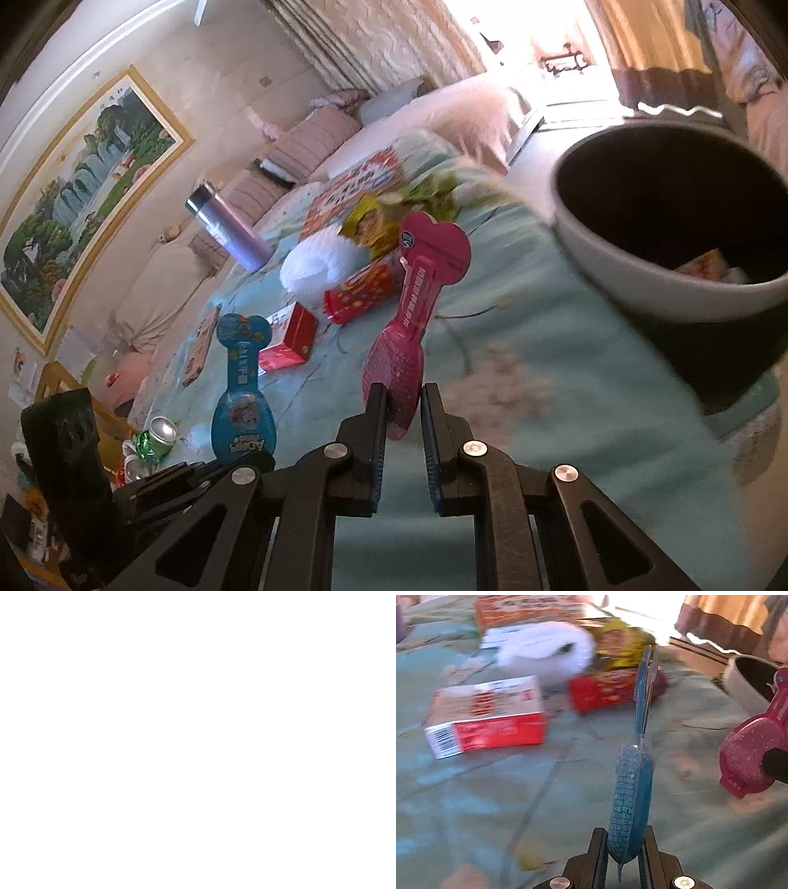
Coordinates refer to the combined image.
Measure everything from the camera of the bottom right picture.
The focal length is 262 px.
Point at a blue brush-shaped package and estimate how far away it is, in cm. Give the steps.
Location: (632, 783)
Endpoints: (618, 760), (653, 765)
Apparent size = √((653 - 618)² + (765 - 760)²) = 35 px
Physical size ≈ 1.3 cm
Depth = focal length · physical size / apparent size = 262 · 1.3 / 35 = 9.7 cm
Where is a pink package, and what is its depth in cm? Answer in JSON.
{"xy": [759, 749], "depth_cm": 15.4}
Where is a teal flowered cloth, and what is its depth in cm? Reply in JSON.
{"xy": [421, 812], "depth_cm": 12.8}
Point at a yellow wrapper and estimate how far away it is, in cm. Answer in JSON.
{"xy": [620, 643], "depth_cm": 23.2}
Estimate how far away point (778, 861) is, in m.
0.15
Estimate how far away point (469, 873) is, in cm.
11.5
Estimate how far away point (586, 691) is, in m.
0.20
